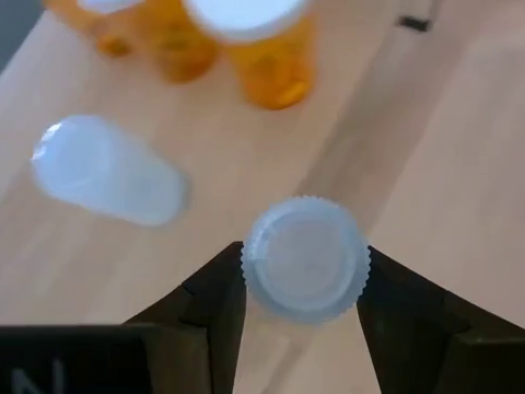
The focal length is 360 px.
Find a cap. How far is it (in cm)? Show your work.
Location: (241, 21)
Edge pixels: (196, 21), (296, 21)
Span in the image = 296 - 196 = 100 px
Real span ≈ 3.4 cm
Depth = focal length × real span / span in the image = 360 × 3.4 / 100 = 12.2 cm
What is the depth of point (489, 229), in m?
0.285
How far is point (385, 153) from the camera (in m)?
0.312
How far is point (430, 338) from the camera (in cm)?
6.2
